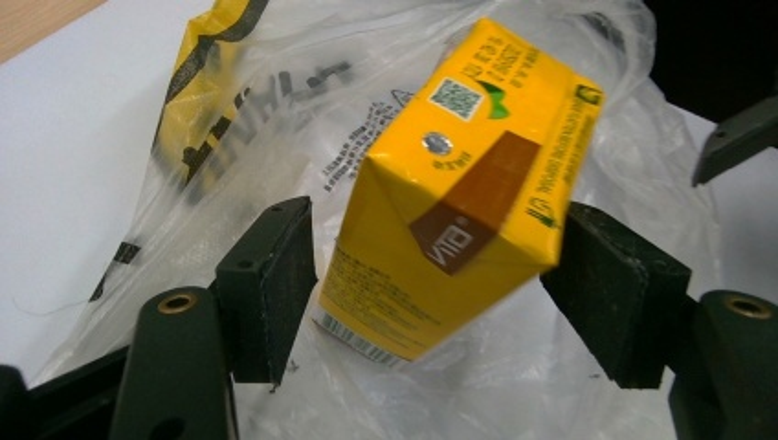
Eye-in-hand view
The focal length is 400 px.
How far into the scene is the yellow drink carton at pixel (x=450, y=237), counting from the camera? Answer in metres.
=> Looks like 0.08 m.
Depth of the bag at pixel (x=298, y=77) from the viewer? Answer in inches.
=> Maybe 8 in.
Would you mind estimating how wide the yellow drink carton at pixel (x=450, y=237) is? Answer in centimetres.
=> Close to 4 cm.
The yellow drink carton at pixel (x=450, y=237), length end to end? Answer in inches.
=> Approximately 4 in.
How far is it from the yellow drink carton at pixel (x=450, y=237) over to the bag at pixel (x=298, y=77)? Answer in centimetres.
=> Looks like 15 cm.
